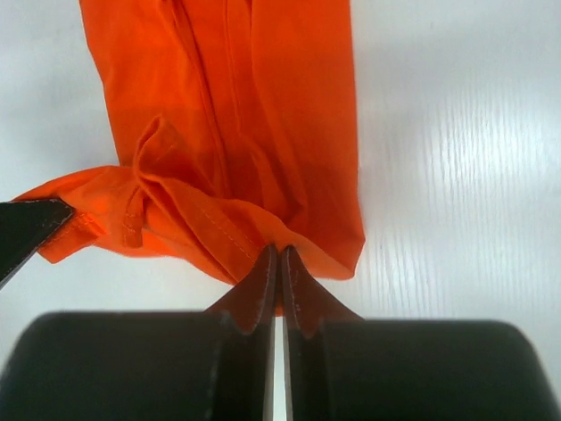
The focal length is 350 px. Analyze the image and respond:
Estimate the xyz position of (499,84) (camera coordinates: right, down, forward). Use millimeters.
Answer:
(137, -79, 214)

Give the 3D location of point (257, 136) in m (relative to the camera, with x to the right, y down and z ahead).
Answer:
(-0.016, -0.054, 0.254)

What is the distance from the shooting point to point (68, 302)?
383 millimetres

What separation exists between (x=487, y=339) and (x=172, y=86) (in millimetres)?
276

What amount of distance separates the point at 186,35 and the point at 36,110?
0.670ft

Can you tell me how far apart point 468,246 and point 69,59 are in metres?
0.383

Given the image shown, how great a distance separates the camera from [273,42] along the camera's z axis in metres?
0.238

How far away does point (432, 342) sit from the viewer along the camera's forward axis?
0.031 meters

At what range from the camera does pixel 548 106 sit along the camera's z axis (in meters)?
0.207

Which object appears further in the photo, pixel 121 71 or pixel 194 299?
pixel 194 299

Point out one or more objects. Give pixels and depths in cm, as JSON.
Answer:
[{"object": "orange cloth", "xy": [235, 112], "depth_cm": 25.6}]

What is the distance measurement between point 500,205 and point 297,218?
137 mm

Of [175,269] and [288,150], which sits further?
[175,269]

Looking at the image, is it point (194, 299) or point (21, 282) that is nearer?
point (194, 299)

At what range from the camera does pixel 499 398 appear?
0.028 metres

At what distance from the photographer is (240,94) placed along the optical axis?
0.830 ft

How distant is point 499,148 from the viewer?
22.1cm

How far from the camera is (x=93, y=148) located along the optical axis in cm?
33.6
